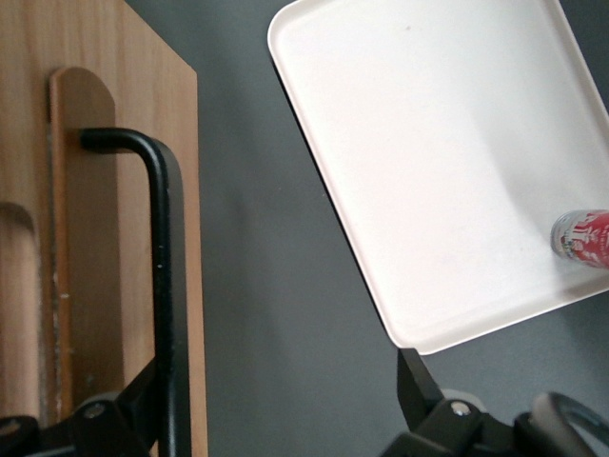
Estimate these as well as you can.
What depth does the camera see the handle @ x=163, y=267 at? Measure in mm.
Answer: 121mm.
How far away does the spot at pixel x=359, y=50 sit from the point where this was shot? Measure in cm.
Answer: 37.5cm.
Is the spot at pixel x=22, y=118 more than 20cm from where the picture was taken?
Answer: No.
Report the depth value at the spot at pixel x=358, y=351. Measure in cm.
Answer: 39.1cm.
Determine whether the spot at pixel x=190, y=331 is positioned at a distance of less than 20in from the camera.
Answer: Yes.
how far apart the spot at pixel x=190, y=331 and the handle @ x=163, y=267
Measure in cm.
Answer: 12.1cm.
